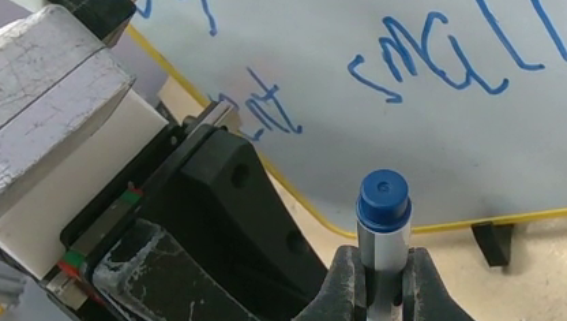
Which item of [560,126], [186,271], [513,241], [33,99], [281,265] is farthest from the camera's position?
[513,241]

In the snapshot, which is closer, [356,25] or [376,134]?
[356,25]

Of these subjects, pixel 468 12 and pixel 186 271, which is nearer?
pixel 186 271

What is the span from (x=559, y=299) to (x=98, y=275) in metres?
0.253

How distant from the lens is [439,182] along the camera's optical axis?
333 mm

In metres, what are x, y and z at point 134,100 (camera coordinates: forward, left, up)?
(0.184, 0.042, 0.017)

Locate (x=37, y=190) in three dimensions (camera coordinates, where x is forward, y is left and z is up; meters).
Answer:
(0.167, 0.063, -0.008)

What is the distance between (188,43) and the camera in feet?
1.096

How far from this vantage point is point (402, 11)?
0.255 m

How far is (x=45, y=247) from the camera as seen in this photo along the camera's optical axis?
0.174 metres

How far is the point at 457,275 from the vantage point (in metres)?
0.367

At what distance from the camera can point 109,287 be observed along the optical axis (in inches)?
6.47

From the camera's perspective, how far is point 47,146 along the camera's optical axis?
5.10 inches

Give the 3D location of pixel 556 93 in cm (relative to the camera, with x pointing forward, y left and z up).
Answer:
(25.0, -12.2, 3.0)

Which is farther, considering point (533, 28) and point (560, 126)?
point (560, 126)

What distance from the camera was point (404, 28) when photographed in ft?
0.859

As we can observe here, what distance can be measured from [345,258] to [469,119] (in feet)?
0.589

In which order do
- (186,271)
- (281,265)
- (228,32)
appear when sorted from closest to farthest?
(186,271) < (281,265) < (228,32)

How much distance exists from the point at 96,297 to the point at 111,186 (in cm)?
3.2

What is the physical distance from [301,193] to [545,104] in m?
0.187

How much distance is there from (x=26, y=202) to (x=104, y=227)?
0.020 m

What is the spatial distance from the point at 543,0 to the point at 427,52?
59 millimetres

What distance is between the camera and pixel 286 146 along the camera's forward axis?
1.212 ft
